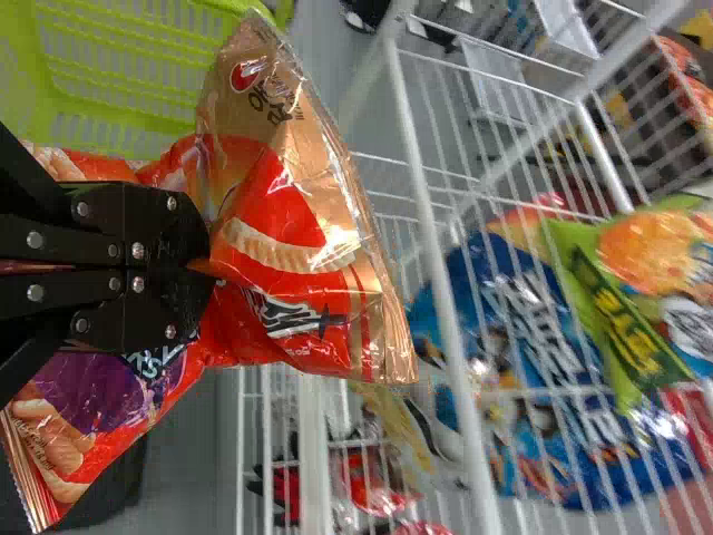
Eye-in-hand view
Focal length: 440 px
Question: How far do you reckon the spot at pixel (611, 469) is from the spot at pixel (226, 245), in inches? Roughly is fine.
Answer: Roughly 15 inches in a straight line.

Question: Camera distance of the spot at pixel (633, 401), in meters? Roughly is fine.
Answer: 0.31 meters, roughly.

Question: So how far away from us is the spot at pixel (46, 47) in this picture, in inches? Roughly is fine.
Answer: That's 16 inches.

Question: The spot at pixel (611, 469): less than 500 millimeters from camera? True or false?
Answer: True.

